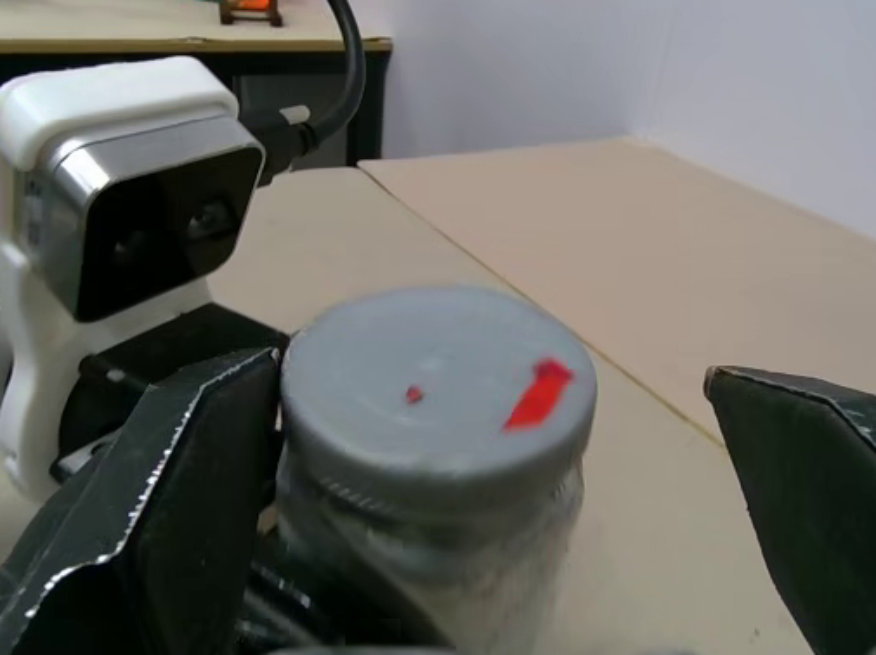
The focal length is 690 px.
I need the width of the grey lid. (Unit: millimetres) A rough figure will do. 43
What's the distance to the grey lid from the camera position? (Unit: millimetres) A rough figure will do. 86
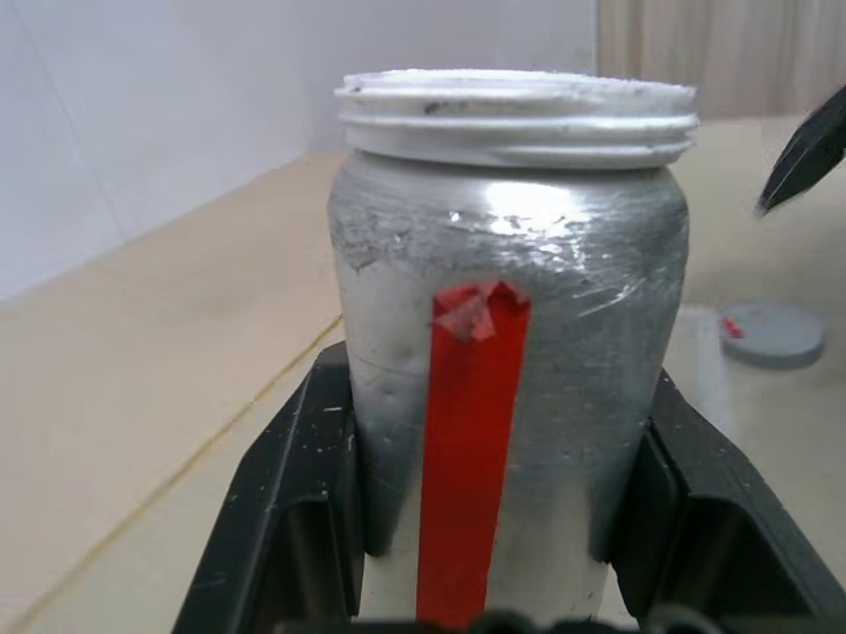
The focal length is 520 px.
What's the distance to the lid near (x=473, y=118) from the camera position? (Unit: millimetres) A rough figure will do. 53
